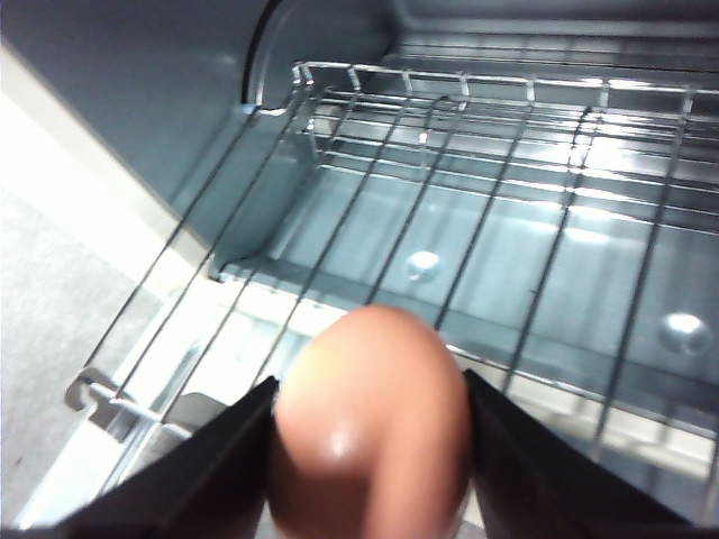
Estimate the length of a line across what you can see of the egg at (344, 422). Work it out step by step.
True size: about 3.7 cm
Edge pixels: (275, 422), (469, 422)
Size in the image = 469 - 275 = 194 px
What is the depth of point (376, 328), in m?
0.101
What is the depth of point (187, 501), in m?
0.072
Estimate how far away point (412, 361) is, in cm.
9.5
